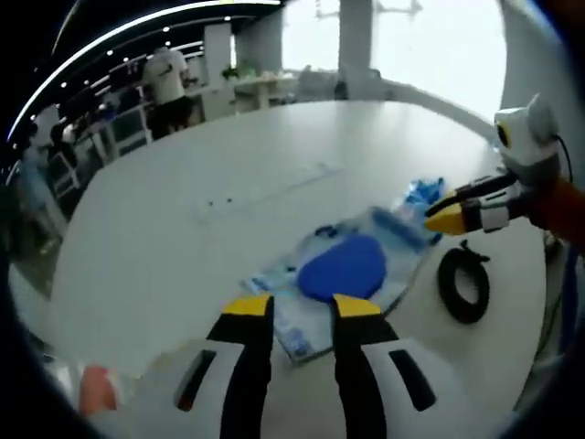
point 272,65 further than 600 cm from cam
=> no
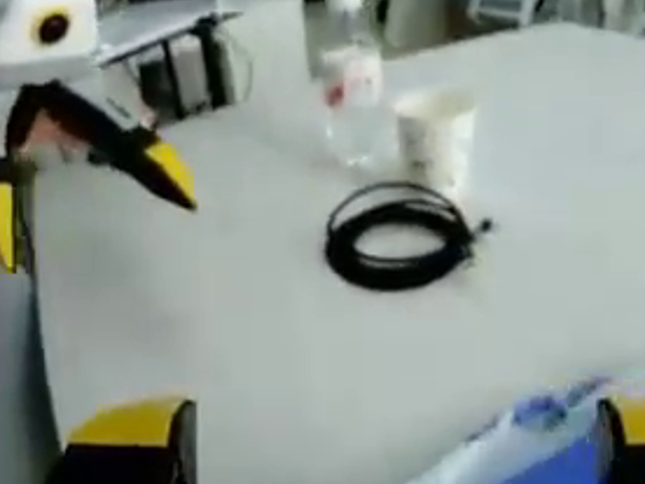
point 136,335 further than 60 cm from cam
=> no
